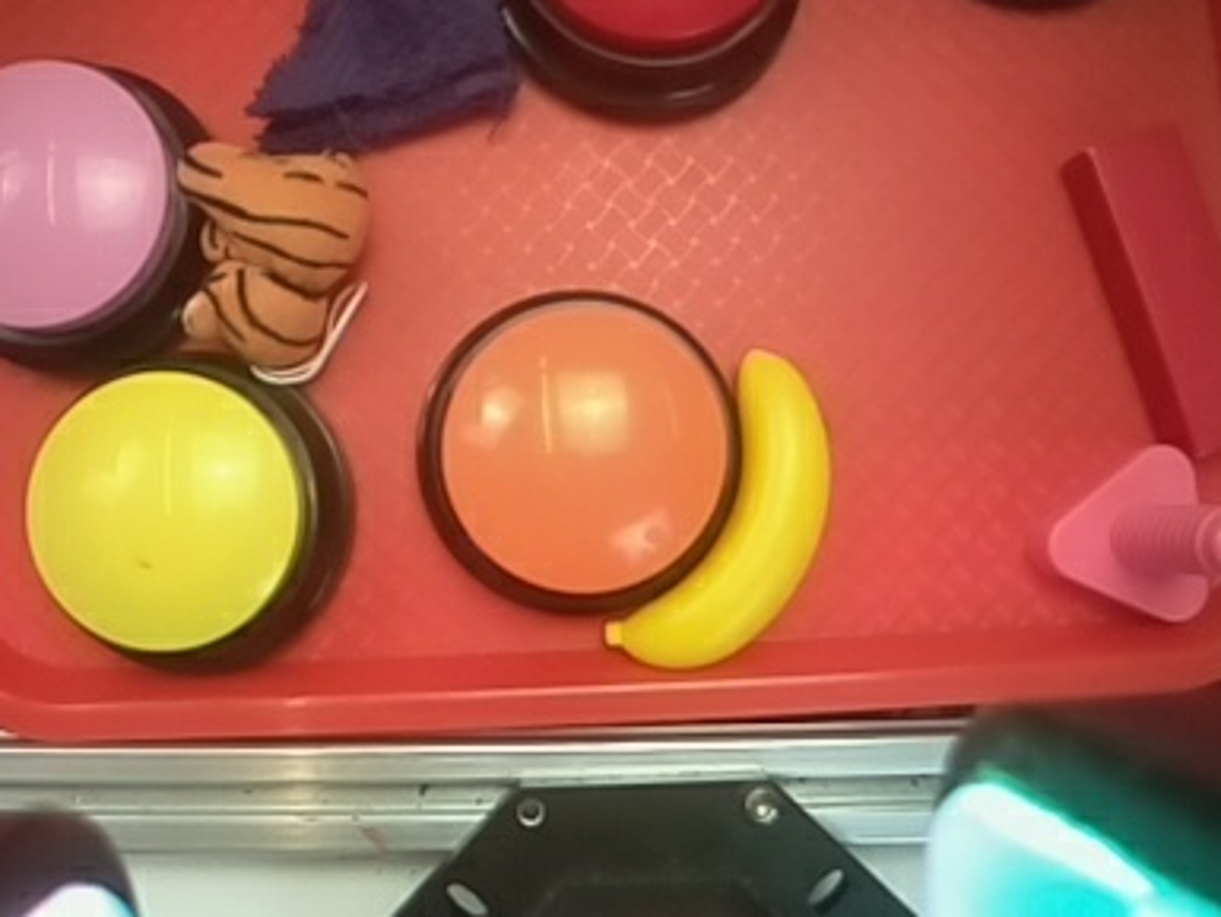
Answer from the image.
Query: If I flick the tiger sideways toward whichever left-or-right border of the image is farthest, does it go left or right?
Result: Right.
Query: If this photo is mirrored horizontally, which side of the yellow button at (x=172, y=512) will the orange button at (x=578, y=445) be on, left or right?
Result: Left.
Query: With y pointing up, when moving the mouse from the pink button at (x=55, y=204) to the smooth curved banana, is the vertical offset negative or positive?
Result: Negative.
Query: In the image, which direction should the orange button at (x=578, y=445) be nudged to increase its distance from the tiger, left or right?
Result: Right.
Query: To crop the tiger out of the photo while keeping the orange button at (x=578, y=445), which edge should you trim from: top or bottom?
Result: Top.
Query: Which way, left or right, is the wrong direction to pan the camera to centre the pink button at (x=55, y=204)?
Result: Right.
